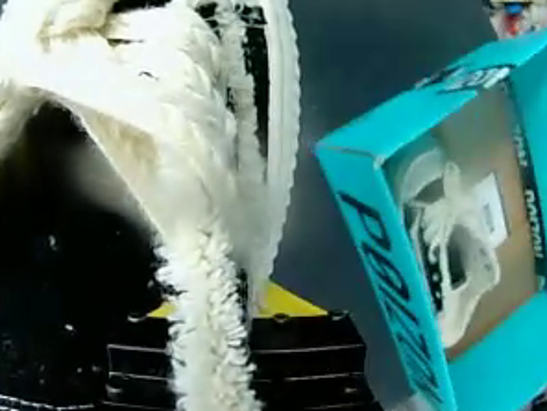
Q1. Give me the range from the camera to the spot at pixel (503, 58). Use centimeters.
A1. 31.1 cm

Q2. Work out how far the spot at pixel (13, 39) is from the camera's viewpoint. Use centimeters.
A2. 6.5 cm

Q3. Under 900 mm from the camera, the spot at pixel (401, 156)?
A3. yes

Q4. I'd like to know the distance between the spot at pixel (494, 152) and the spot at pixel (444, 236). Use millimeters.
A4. 178 mm

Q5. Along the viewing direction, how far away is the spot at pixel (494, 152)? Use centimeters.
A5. 46.1 cm

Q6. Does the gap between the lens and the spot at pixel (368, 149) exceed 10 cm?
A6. yes

